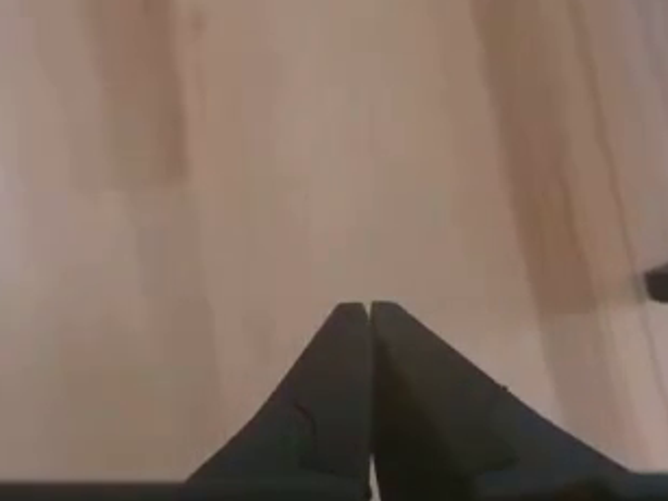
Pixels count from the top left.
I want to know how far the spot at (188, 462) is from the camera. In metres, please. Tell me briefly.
The distance from the camera to the spot at (188, 462) is 0.186 metres.

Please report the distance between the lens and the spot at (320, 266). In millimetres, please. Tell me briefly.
The spot at (320, 266) is at a depth of 210 millimetres.

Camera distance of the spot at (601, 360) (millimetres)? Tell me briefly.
From where the picture was taken, the spot at (601, 360) is about 255 millimetres away.

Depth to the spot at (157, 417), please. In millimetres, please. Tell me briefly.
The spot at (157, 417) lies at roughly 184 millimetres from the camera.

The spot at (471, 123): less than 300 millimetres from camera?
yes

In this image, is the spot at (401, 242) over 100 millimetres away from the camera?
yes

